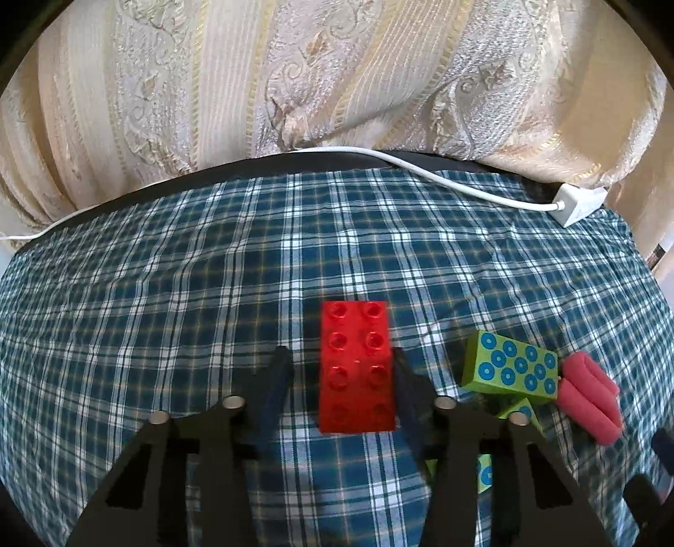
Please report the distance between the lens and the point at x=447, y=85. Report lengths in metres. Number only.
0.154
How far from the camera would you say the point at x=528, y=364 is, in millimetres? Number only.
107
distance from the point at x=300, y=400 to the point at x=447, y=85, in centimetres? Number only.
25.0
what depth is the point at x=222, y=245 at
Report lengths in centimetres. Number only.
17.3
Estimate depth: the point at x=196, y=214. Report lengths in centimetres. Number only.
19.7
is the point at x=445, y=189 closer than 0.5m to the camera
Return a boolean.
true
